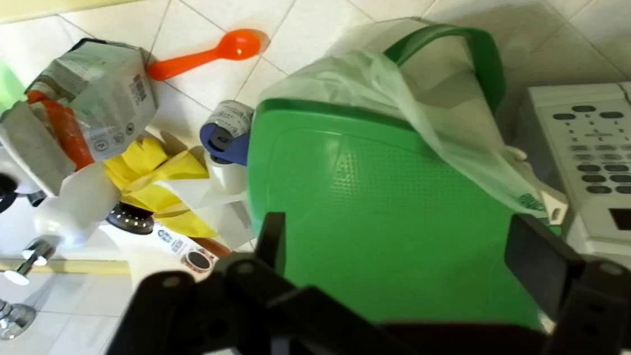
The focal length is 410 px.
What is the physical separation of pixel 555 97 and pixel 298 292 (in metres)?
0.382

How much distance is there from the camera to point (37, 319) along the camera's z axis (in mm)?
810

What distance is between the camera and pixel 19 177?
1.457 ft

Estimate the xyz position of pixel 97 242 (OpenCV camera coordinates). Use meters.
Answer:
(-0.426, 0.128, 0.806)

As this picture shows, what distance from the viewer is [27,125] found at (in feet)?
1.307

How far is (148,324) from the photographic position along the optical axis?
0.091 metres

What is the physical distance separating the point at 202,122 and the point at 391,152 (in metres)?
0.370

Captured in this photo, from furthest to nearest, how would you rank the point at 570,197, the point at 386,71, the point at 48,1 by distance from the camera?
the point at 48,1 > the point at 570,197 > the point at 386,71

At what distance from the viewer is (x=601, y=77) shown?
41.6 cm

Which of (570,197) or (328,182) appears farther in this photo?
(570,197)

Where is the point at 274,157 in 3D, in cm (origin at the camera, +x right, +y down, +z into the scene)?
(-2.6, -1.2, 26.1)

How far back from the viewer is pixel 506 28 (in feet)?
1.313

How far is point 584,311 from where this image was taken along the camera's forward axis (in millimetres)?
90

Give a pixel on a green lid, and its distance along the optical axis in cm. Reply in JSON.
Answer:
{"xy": [370, 206], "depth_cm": 25.6}

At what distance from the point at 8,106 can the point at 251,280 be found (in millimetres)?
644

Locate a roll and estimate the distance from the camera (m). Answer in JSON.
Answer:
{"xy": [229, 121], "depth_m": 0.486}

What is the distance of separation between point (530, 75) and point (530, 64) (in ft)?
0.043

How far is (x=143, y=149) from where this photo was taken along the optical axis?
556mm

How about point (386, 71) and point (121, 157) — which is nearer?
point (386, 71)
